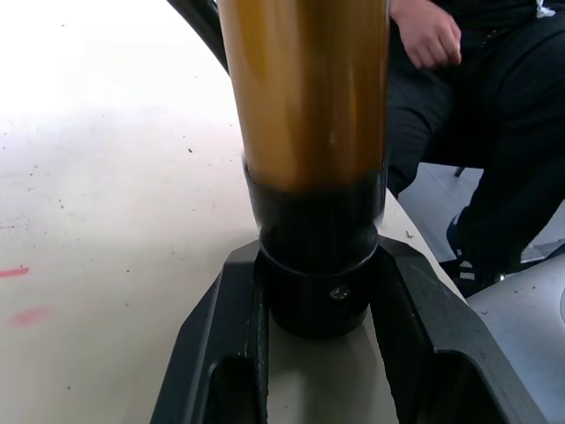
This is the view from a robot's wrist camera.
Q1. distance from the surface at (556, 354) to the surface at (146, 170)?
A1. 255 mm

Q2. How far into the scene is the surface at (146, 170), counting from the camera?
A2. 151 mm

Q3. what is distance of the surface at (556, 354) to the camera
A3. 205 mm

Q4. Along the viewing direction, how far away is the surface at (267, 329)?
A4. 83 mm

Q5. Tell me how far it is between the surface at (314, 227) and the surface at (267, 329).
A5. 32 mm

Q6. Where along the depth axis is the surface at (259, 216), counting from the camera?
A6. 73 mm

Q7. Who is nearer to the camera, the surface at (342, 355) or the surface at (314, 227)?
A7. the surface at (314, 227)

